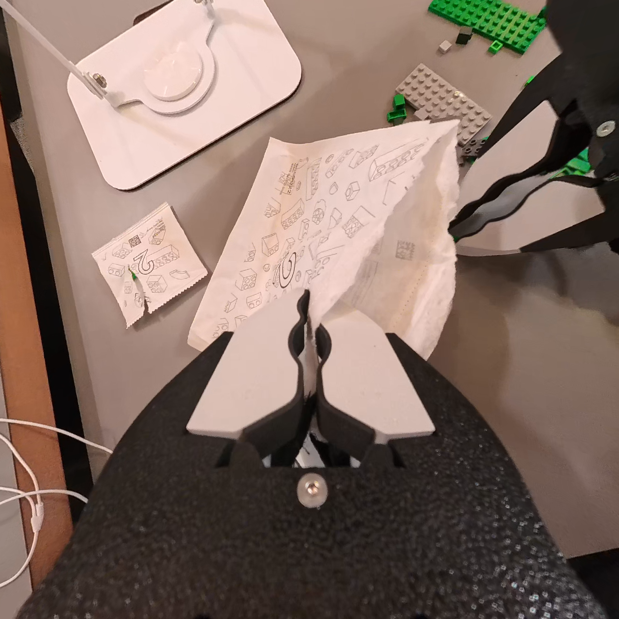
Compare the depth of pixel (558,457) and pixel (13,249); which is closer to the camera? pixel (558,457)
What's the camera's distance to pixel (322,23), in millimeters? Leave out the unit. 255
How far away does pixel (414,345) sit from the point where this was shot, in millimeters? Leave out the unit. 128
